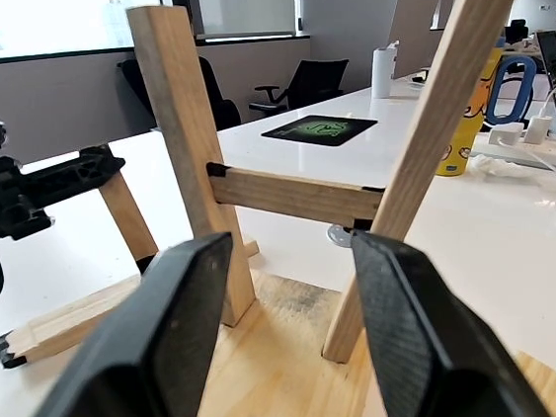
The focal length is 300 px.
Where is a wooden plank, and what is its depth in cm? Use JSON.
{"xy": [161, 31], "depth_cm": 16.7}
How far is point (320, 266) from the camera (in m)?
0.324
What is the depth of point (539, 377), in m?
0.191
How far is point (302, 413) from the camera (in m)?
0.176
